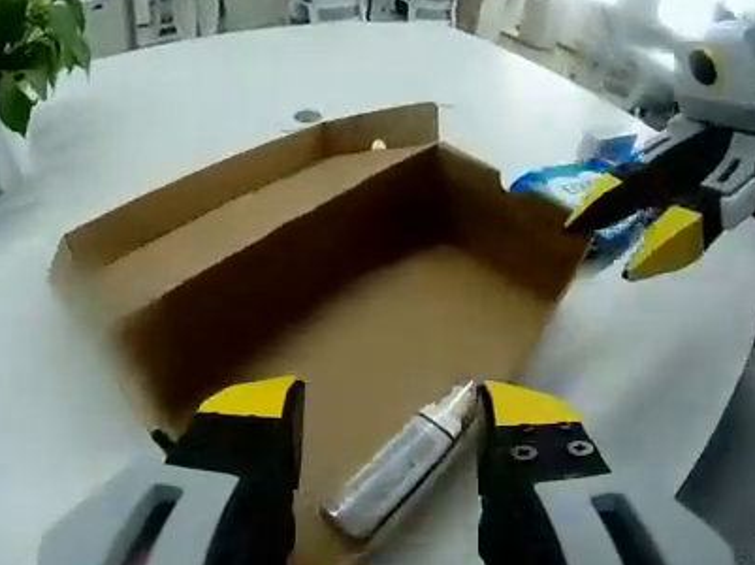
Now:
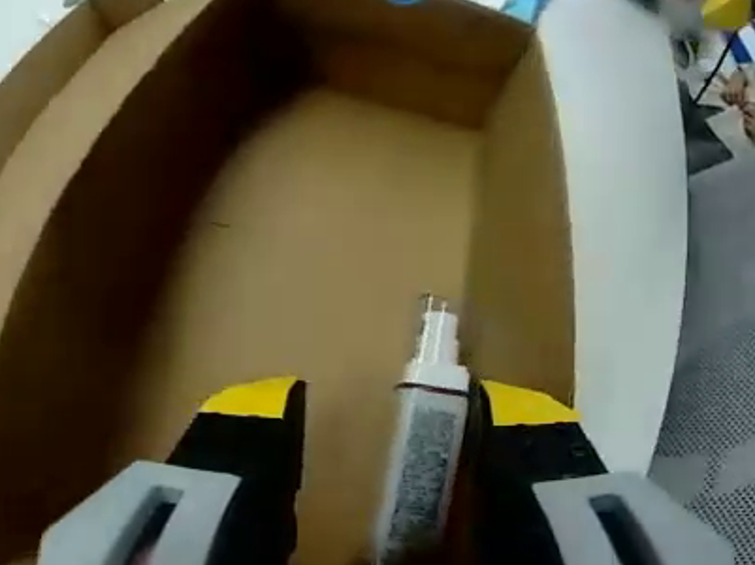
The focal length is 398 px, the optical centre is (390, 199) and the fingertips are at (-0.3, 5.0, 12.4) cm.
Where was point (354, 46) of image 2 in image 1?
[484, 220]
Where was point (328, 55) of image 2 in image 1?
[465, 223]
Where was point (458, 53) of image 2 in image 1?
[551, 241]
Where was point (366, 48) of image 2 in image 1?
[491, 223]
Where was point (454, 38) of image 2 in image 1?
[551, 229]
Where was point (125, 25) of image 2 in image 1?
[339, 155]
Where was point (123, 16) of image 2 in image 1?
[340, 148]
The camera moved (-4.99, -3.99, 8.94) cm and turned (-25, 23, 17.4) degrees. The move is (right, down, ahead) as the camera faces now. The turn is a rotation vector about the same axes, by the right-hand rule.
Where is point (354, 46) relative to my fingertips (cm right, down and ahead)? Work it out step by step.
In image 1: (484, 220)
Lens distortion: too large to triangulate
Depth ≈ 21.3 cm
Right of the camera ≈ -2.0 cm
Down from the camera ≈ -8.7 cm
From the fingertips = (right, down, depth) - fingertips = (-2.0, -8.7, 21.3) - (-0.3, 5.0, 12.4) = (-1.7, -13.7, 8.9) cm
If I closed now, would that point be between the fingertips? no
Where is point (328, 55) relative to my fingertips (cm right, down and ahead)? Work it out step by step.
In image 1: (465, 223)
Lens distortion: too large to triangulate
Depth ≈ 22.0 cm
Right of the camera ≈ -3.6 cm
Down from the camera ≈ -8.4 cm
From the fingertips = (right, down, depth) - fingertips = (-3.6, -8.4, 22.0) - (-0.3, 5.0, 12.4) = (-3.3, -13.4, 9.6) cm
If I closed now, would that point be between the fingertips? no
